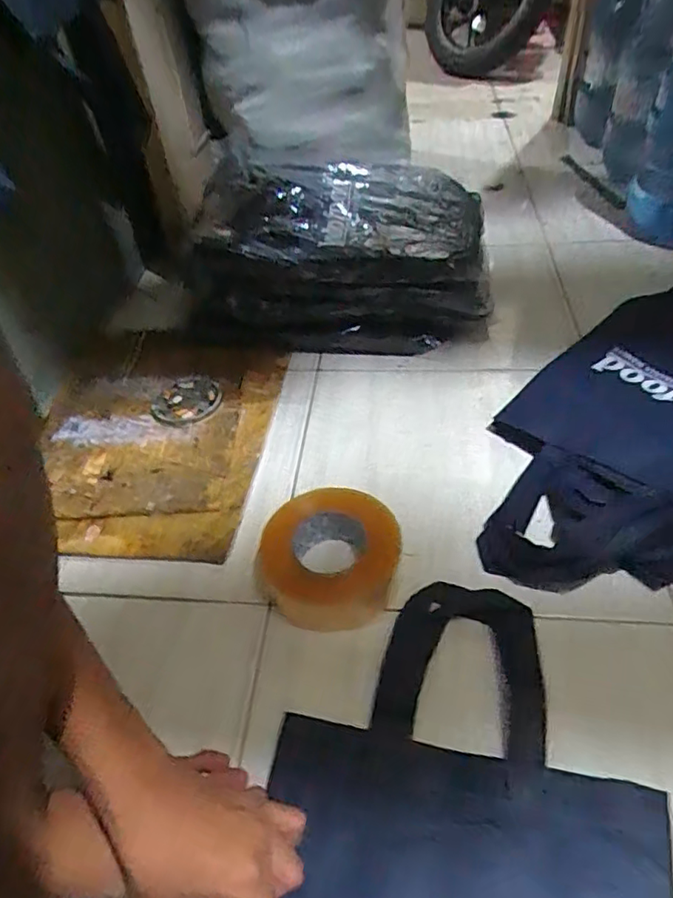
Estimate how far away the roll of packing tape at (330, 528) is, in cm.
60.5
